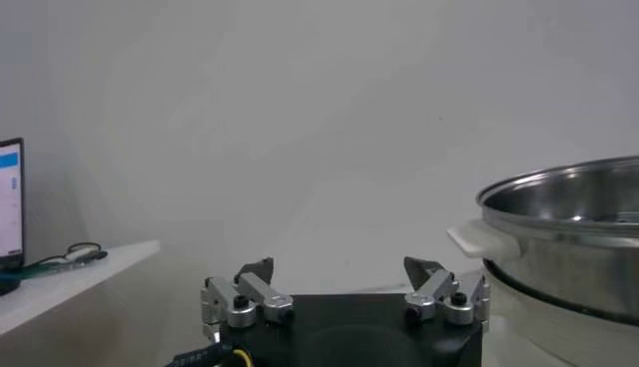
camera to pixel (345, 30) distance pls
Roughly 62.7 cm.
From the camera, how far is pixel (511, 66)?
Roughly 61.5 cm.
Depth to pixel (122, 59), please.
Roughly 66.1 cm.
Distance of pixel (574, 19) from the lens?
Roughly 60.0 cm.
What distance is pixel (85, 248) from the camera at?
Roughly 58.3 cm.
